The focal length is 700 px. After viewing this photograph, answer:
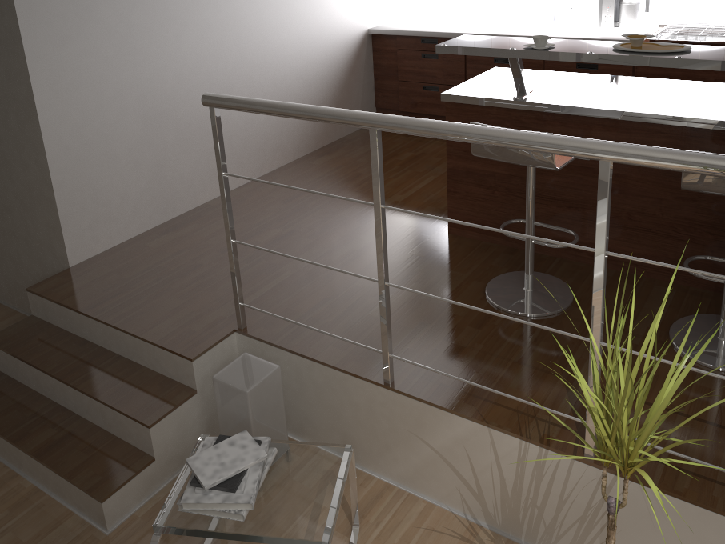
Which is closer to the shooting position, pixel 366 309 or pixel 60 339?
pixel 366 309

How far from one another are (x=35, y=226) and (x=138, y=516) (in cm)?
174

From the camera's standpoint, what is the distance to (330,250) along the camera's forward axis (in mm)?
3752

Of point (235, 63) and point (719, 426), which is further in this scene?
point (235, 63)

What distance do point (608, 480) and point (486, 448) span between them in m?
0.42

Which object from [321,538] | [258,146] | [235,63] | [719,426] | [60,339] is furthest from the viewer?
[258,146]

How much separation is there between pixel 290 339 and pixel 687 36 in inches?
143

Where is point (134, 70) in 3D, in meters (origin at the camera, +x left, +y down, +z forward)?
(1.27, -1.11, 3.74)

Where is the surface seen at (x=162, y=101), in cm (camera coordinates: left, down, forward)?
(116, -98, 396)

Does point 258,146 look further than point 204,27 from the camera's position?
Yes

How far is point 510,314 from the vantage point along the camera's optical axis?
3.12 meters

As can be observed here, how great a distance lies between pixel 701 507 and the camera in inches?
86.2

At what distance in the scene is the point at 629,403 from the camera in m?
1.43

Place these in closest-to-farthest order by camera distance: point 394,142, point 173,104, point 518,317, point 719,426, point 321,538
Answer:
point 321,538, point 719,426, point 518,317, point 173,104, point 394,142

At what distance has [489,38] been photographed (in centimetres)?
329

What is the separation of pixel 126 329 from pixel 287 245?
100 centimetres

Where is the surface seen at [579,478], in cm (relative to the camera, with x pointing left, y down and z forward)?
(-69, 65, 240)

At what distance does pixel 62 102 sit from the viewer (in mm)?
3443

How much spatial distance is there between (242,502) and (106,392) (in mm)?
1066

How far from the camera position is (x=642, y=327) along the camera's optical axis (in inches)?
117

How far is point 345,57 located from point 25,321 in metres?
3.01

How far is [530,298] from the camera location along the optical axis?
10.4 feet

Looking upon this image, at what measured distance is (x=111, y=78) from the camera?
11.9 feet
